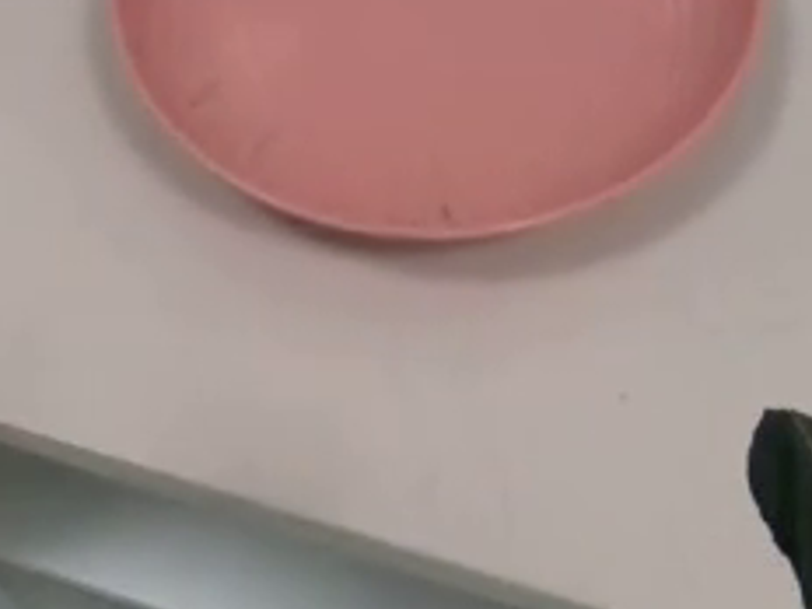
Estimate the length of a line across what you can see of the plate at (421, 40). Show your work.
True size ≈ 17.2 cm
Edge pixels: (113, 40), (757, 40)
Size in pixels = 757 − 113 = 644 px
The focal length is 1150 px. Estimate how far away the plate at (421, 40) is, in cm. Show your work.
Depth = focal length × true size ÷ size in pixels = 1150 × 17.2 ÷ 644 = 30.7 cm
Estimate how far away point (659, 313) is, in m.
0.299
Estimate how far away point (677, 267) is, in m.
0.304
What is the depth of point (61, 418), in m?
0.297
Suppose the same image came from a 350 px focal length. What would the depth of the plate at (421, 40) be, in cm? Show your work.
Depth = focal length × true size ÷ size in pixels = 350 × 17.2 ÷ 644 = 9.3 cm
